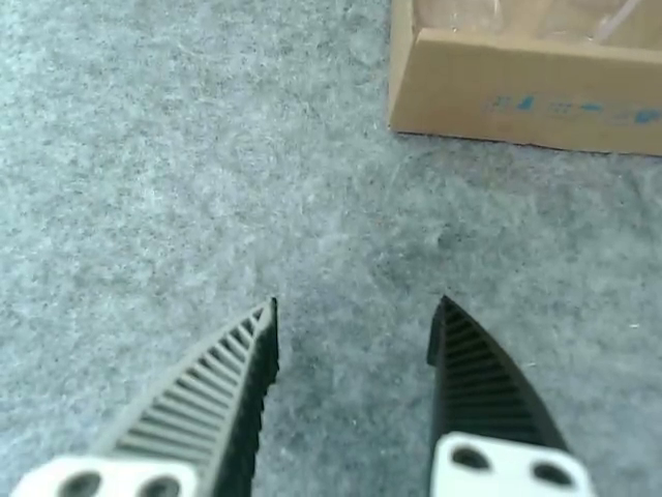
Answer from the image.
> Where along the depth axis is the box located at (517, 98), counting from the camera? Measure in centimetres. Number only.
18.1
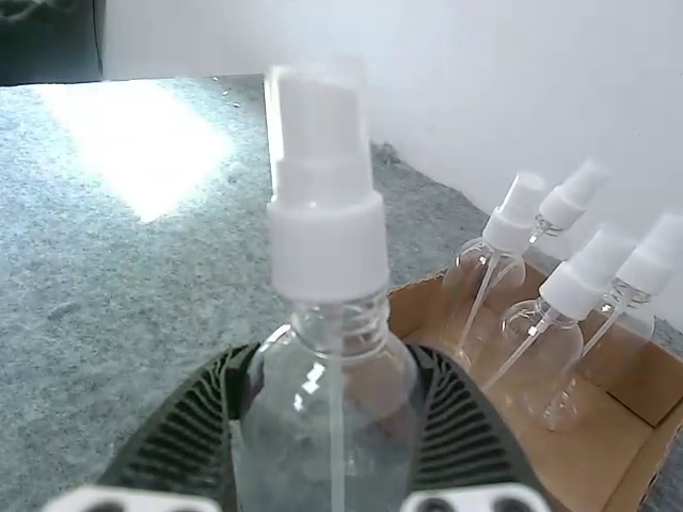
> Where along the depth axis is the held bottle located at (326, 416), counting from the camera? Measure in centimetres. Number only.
10.7
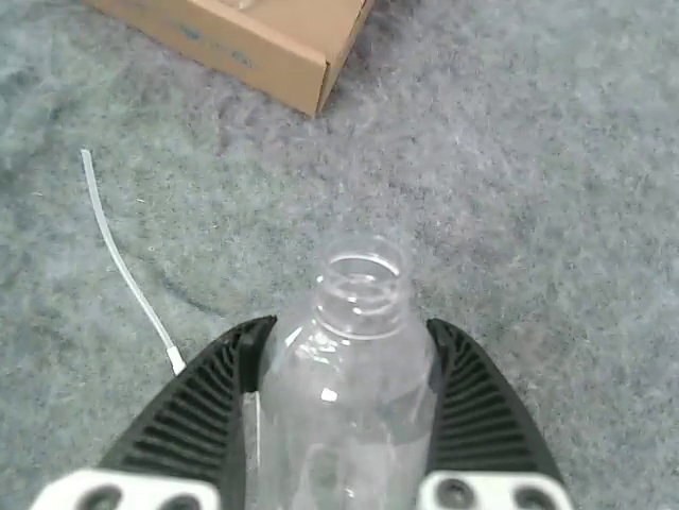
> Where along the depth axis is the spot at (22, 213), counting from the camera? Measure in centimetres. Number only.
22.0
